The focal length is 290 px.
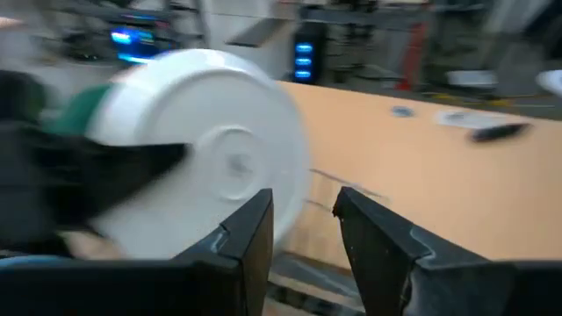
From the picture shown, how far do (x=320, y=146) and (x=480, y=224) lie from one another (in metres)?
0.42

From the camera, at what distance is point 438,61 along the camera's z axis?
2.75 meters

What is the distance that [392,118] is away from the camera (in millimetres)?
958

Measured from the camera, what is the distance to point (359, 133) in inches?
34.95

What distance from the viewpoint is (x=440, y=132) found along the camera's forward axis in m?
0.89

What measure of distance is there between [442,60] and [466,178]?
100.13 inches

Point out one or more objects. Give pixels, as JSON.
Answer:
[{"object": "white plate", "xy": [211, 150]}]

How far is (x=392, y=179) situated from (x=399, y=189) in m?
0.04

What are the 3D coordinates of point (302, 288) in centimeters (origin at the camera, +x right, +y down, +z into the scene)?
(3.7, 21.7, 47.4)

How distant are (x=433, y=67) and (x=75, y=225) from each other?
3.10 metres

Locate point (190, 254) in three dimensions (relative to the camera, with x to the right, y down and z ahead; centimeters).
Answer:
(-1.9, 2.1, 6.2)

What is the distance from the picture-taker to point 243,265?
0.06m

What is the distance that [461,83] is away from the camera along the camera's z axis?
90.89 inches

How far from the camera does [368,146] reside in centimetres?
83.2

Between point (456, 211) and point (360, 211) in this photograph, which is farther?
point (456, 211)

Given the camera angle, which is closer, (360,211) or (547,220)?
(360,211)

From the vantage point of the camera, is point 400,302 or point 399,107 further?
point 399,107

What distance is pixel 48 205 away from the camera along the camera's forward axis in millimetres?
155
